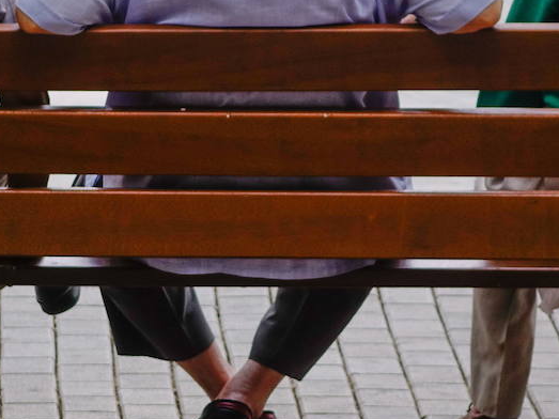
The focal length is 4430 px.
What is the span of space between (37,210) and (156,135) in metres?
0.28

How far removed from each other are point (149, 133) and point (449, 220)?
59 cm

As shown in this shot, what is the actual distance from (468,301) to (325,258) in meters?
3.53

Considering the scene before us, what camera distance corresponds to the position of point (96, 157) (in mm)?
8186

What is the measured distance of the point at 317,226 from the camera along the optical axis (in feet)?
27.1

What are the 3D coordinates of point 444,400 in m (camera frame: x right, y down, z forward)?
(0.38, 0.45, 10.35)

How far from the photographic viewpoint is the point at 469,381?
33.1 feet

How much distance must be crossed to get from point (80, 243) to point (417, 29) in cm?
76

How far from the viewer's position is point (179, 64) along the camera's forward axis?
26.8ft

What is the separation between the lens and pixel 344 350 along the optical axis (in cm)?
1108

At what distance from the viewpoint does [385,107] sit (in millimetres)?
8796

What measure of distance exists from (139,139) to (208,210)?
0.65ft

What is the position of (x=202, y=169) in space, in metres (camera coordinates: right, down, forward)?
(-0.14, -0.07, 8.23)

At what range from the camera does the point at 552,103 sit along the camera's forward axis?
9.39 metres

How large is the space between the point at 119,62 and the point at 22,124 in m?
0.21

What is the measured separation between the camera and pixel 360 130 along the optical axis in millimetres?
8148

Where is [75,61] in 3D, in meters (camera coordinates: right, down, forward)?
(-0.38, -0.27, 8.17)

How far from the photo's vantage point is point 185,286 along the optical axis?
884 centimetres
